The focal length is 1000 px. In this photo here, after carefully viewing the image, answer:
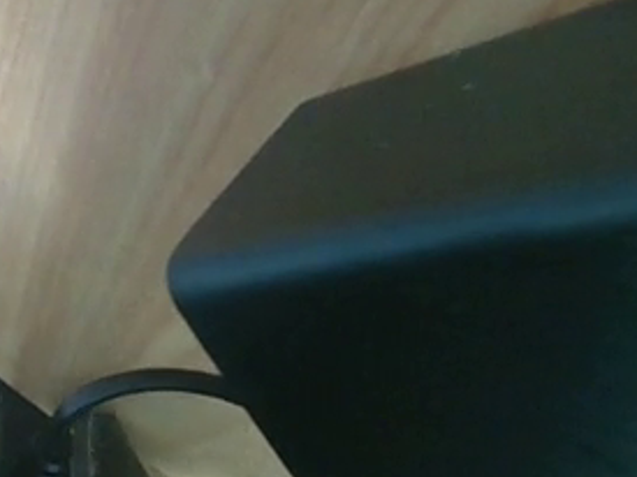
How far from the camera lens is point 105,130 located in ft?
0.338

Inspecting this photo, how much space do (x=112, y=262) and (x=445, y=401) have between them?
6.1cm

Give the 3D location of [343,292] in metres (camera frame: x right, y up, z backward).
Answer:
(0.001, -0.003, -0.063)

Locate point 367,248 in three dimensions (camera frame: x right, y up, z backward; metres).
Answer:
(0.003, -0.001, -0.061)

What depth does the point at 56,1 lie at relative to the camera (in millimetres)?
94

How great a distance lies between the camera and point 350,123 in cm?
7.6

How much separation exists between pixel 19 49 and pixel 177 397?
0.051 meters

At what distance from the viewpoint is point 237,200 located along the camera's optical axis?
0.075 meters

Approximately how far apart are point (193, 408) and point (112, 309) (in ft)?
0.056

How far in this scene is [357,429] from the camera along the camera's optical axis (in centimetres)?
7.2

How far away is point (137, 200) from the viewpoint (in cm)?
10.8

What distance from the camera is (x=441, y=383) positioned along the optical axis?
65mm

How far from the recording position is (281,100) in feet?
0.295

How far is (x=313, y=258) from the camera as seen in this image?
64mm

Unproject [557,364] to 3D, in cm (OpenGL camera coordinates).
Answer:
(1.3, -0.7, -6.0)

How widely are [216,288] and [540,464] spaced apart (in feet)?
0.076

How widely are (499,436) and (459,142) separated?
0.061ft
